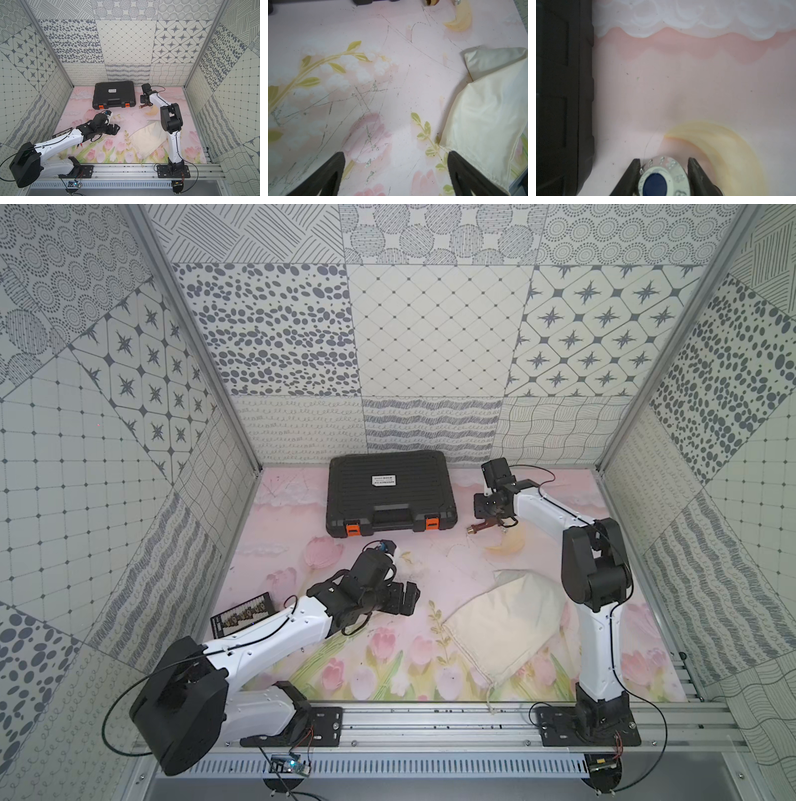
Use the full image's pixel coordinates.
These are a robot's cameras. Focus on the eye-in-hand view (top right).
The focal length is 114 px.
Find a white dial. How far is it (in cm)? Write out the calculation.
Pixel: (660, 184)
Endpoints: (639, 180), (688, 180)
Size in pixels = 688 - 639 = 49 px
Actual size ~ 3.2 cm
Depth = focal length * actual size / size in pixels = 114 * 3.2 / 49 = 7.4 cm
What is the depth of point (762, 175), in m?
0.139
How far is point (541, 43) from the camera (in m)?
0.087
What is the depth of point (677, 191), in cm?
6.8
